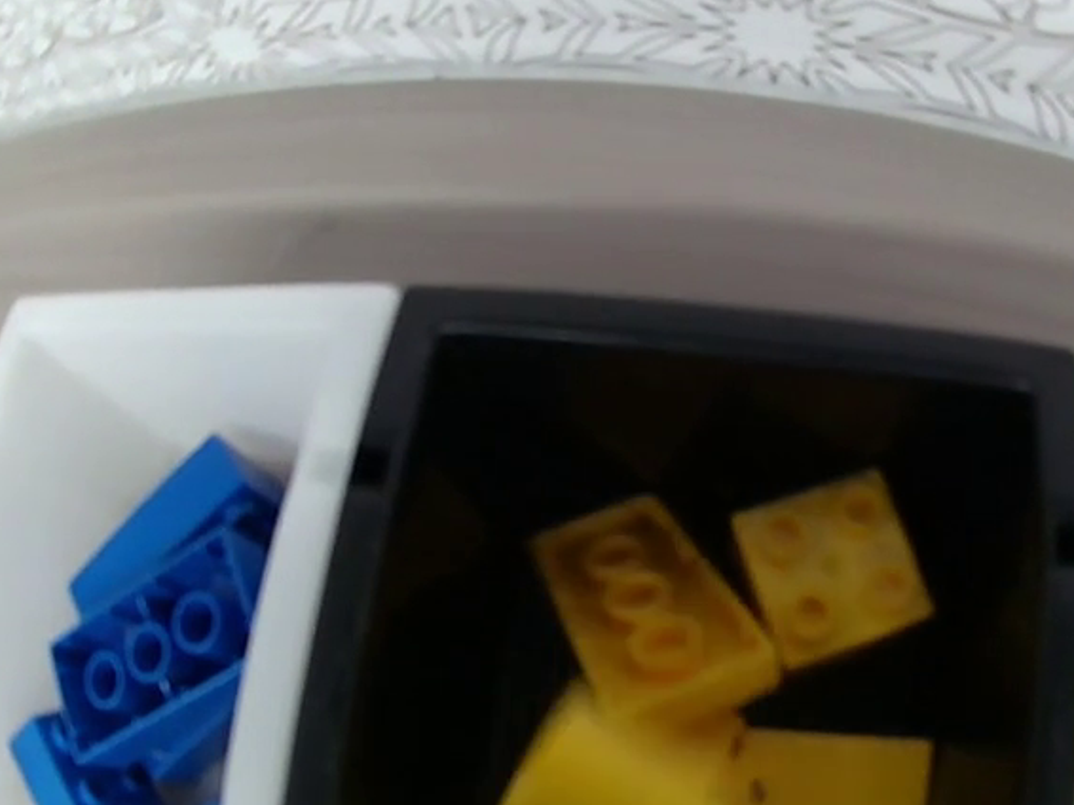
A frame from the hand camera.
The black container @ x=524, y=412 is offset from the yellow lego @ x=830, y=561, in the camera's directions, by 0.058 m to the left, 0.028 m up and 0.003 m forward.
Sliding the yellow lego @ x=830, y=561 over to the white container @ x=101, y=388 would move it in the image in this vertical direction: up.
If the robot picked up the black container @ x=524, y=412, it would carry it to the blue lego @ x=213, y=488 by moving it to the left in the frame.
